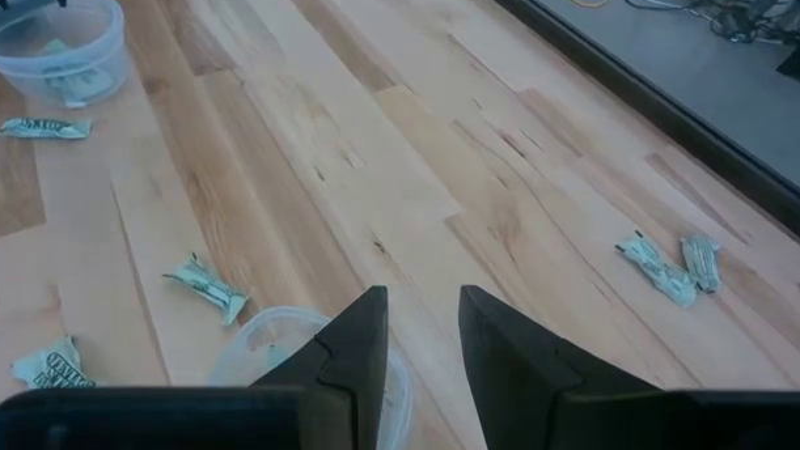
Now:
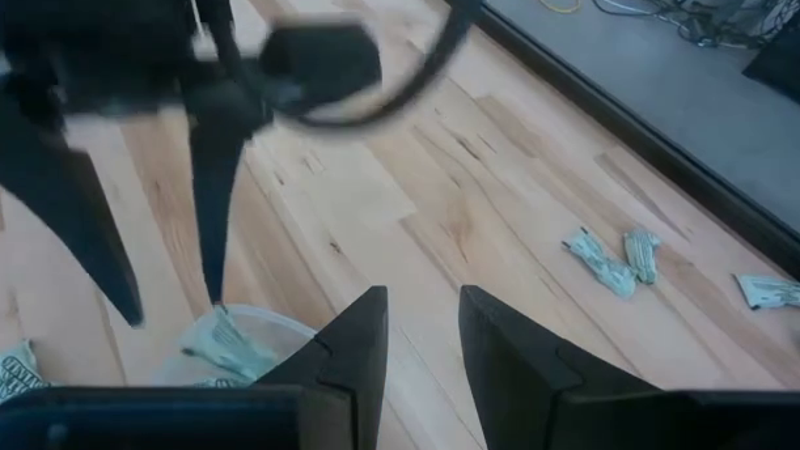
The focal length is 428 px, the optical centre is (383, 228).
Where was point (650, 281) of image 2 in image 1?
[711, 290]
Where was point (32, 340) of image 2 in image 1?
[74, 337]
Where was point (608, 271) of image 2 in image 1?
[666, 278]
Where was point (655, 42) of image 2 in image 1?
[685, 37]
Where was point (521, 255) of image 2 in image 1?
[573, 259]
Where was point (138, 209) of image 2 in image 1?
[177, 204]
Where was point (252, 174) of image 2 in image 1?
[291, 169]
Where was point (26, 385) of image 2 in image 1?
[71, 383]
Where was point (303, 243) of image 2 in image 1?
[346, 242]
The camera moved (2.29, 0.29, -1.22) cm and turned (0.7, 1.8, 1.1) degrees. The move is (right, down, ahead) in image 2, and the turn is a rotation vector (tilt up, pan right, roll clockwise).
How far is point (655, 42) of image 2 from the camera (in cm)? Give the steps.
In image 1: (685, 37)
Lens distortion: small
Without the rotation = (685, 37) rotated by (-0.7, -1.8, -1.1) degrees = (660, 42)
Parallax in x = 660 - 655 = 5 px, too small to triangulate
Depth: about 235.4 cm
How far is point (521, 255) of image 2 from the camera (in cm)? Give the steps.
In image 1: (573, 259)
Lens distortion: small
Without the rotation = (573, 259) rotated by (-0.7, -1.8, -1.1) degrees = (558, 260)
Parallax in x = 558 - 521 = 37 px
Pixels from centre = 558 - 383 = 175 px
Depth = (focal length * move right - pixels from centre * move ahead) / parallax = (428 * 2.29 - 175 * (-1.22)) / 37 = (980.12 - (-213.5)) / 37 = 1193.62 / 37 = 32.3 cm
